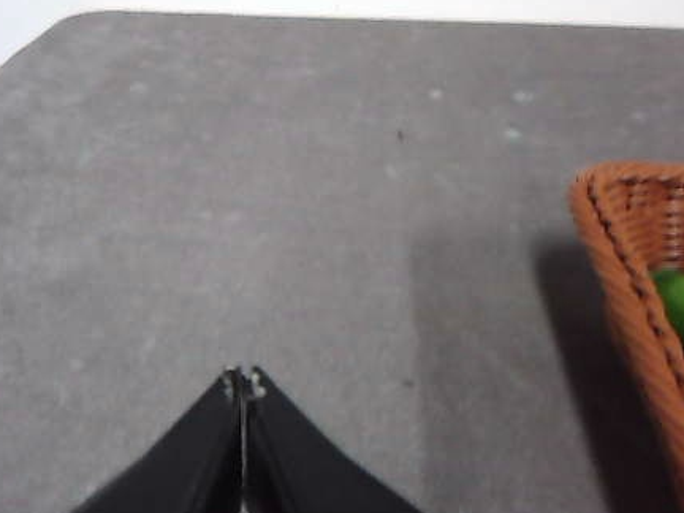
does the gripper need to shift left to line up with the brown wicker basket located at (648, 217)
No.
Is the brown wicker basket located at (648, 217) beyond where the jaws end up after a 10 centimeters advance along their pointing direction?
Yes.
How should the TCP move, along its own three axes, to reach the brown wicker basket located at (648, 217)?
18.1 centimeters to the right, 3.0 centimeters down, 19.3 centimeters forward.
